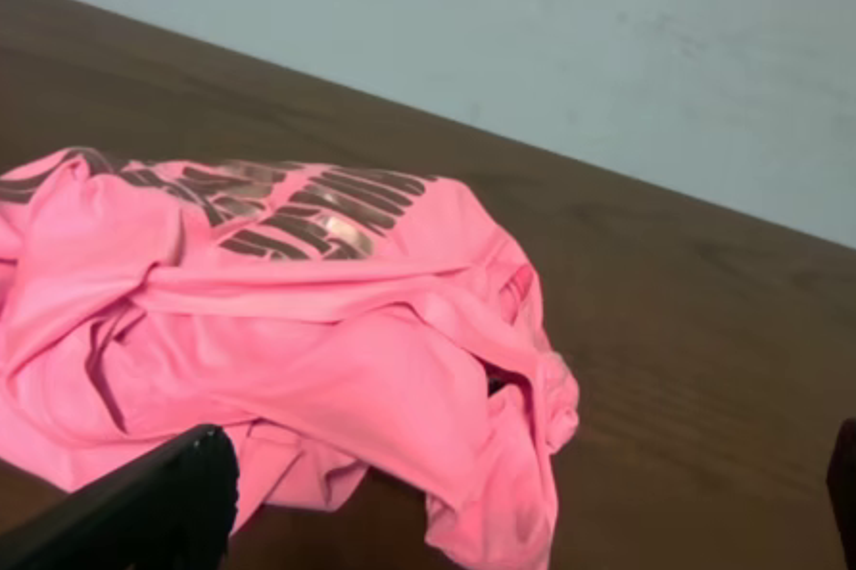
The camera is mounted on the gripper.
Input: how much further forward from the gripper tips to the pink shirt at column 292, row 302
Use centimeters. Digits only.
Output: 18.0
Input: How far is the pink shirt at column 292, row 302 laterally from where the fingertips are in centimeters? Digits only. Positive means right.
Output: -10.8
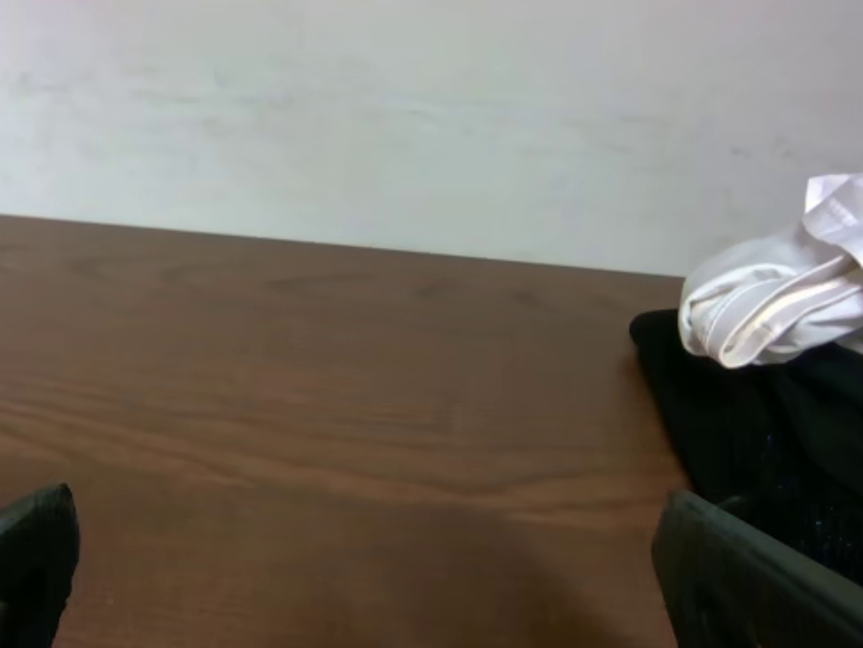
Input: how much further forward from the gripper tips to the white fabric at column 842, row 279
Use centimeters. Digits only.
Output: 18.6
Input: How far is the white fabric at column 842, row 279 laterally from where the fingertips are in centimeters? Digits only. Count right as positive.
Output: +22.3
